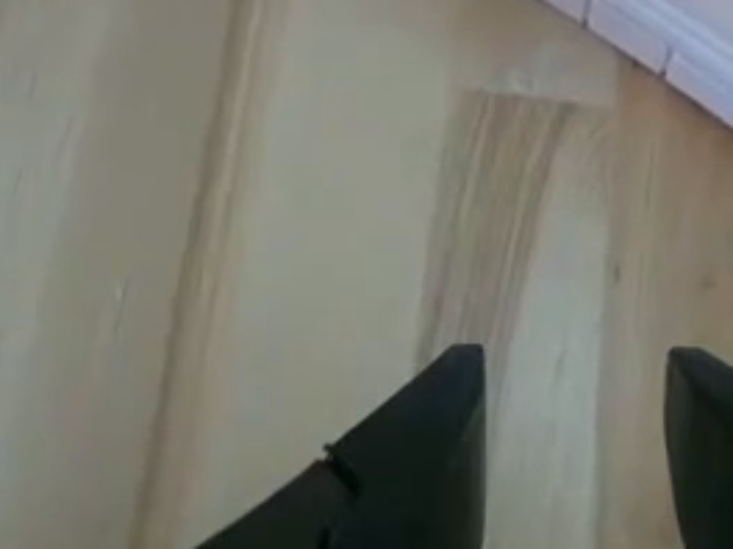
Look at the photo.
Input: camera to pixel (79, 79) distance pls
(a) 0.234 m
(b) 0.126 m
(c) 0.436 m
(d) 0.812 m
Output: (a) 0.234 m
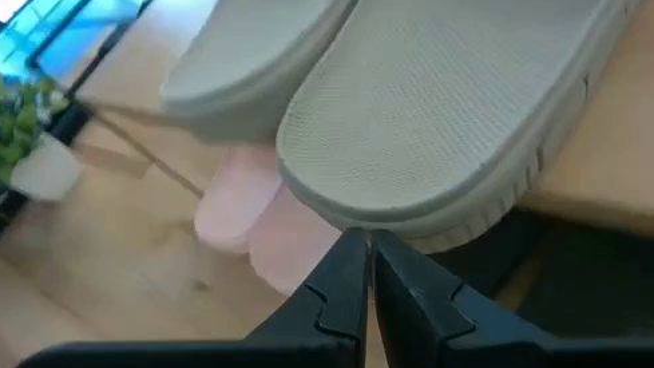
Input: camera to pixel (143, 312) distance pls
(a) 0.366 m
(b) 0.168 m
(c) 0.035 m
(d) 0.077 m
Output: (a) 0.366 m
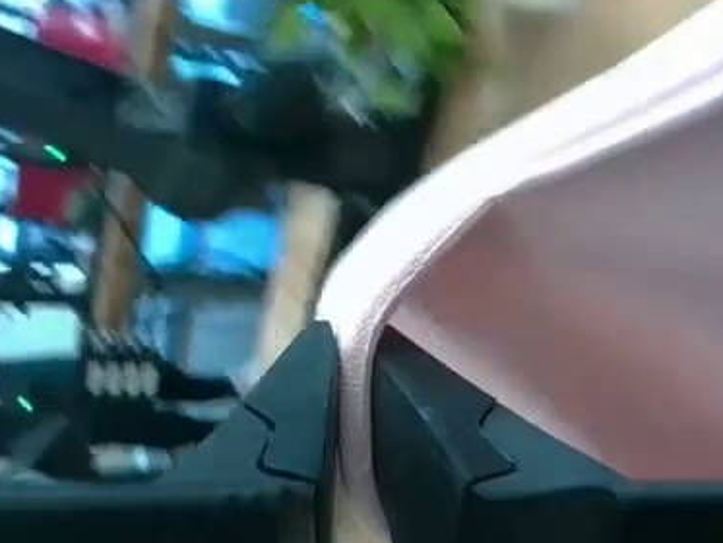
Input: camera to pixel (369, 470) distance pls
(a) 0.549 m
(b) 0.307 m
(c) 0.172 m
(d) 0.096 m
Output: (d) 0.096 m
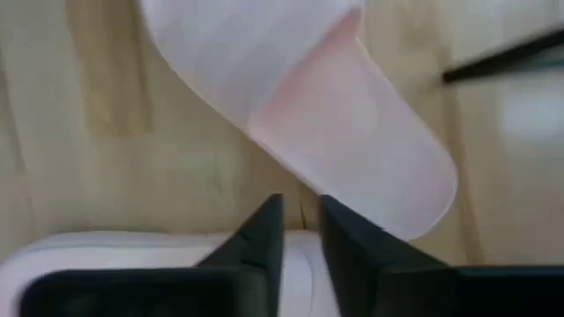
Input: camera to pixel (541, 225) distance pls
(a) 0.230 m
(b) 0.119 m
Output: (a) 0.230 m
